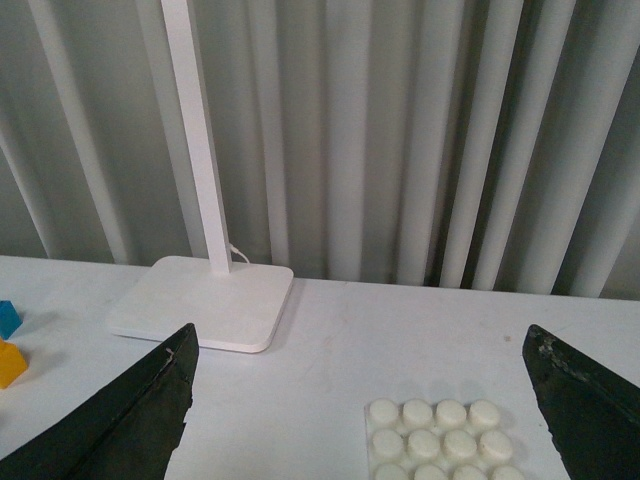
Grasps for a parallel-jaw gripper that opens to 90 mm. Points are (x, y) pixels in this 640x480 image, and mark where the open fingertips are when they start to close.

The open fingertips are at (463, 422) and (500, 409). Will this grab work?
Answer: Yes

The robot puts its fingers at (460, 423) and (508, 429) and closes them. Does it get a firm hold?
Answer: No

